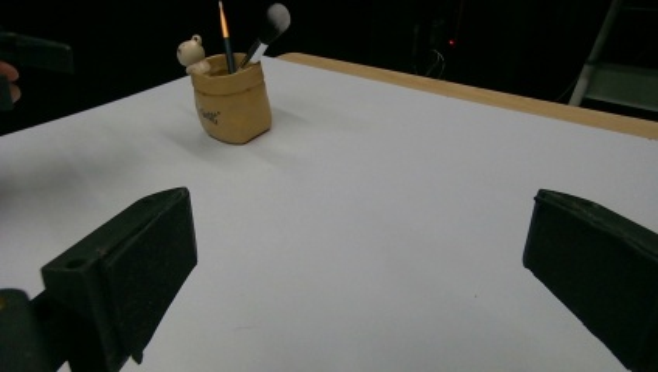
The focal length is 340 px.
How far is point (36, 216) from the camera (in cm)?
28.8
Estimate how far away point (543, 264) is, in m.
0.08
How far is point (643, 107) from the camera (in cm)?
129.6
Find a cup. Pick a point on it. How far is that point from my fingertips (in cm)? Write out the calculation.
Where the fingertips would meet: at (354, 205), depth ≈ 11.2 cm
Cup: at (232, 101), depth ≈ 33.7 cm
Forward = object depth - fingertip depth = 33.7 - 11.2 = 22.5 cm
Right of the fingertips ≈ -10.5 cm
Down from the fingertips ≈ -9.1 cm
Straight-line distance = √(forward² + right² + down²) = √(22.5² + (-10.5)² + (-9.1)²) = 26.4 cm
